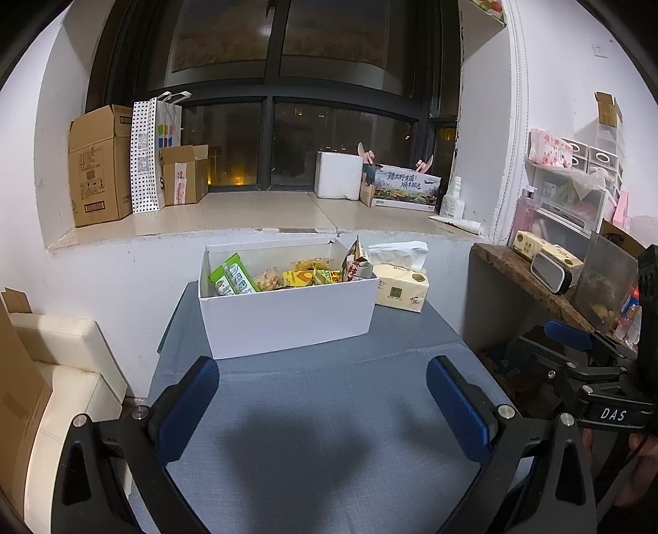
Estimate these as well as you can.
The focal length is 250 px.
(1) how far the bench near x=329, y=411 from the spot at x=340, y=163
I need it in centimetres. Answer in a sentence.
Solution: The real-world distance between the bench near x=329, y=411 and the spot at x=340, y=163 is approximately 83.2 centimetres.
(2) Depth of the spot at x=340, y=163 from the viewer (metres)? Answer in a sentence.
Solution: The distance from the camera to the spot at x=340, y=163 is 0.863 metres.
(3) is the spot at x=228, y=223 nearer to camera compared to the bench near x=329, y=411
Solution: no
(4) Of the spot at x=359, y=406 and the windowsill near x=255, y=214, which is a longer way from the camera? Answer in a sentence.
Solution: Depth comparison of the spot at x=359, y=406 and the windowsill near x=255, y=214: the farther is the windowsill near x=255, y=214.
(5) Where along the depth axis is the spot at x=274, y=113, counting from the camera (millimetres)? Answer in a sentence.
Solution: Seen from the camera, the spot at x=274, y=113 lies at a depth of 866 millimetres.
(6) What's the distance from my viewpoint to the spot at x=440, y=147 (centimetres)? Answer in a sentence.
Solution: The distance from the camera to the spot at x=440, y=147 is 96.9 centimetres.
